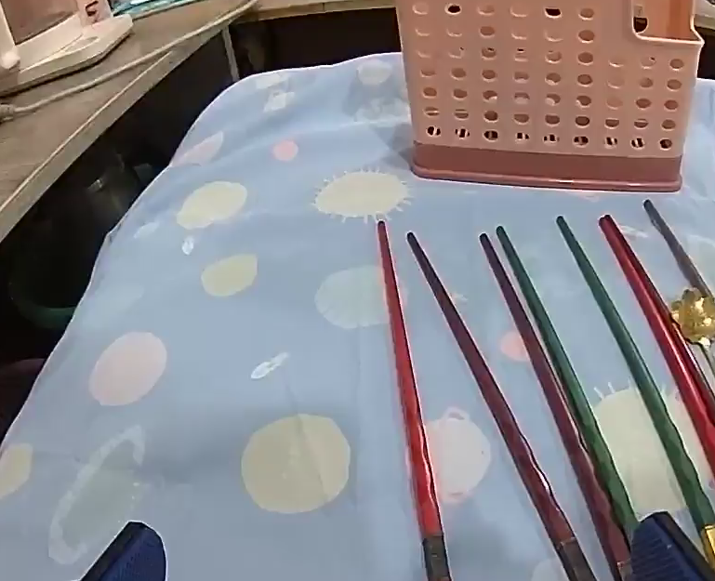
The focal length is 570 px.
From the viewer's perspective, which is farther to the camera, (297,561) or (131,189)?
(131,189)

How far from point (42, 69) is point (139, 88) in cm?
17.5

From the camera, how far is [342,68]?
489 mm

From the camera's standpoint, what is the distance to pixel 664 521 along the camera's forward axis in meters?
0.095

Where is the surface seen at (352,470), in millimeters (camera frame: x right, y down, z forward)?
(-2, 74, 226)

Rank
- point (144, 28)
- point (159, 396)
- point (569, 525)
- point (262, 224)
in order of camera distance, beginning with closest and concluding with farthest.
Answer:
point (569, 525) → point (159, 396) → point (262, 224) → point (144, 28)

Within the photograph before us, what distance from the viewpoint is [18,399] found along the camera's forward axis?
57.3 centimetres

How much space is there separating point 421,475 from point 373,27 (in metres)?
0.738

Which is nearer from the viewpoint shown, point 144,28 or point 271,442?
point 271,442

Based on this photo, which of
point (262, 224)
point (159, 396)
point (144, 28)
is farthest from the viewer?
point (144, 28)

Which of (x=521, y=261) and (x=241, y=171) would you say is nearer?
(x=521, y=261)

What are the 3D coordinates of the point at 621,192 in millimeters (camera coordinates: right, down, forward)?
(170, -67, 342)

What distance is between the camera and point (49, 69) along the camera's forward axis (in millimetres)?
541

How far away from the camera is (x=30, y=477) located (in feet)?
0.789

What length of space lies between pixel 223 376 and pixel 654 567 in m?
0.221

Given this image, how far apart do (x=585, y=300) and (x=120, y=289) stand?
275 mm

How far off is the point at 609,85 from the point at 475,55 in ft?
0.268

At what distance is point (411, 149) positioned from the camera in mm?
416

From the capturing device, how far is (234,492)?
225mm

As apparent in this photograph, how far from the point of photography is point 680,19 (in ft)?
0.987

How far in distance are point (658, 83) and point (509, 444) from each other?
9.24 inches

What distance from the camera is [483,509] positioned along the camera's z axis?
0.669ft

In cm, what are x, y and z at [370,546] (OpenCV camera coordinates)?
(0.4, 9.6, 20.0)
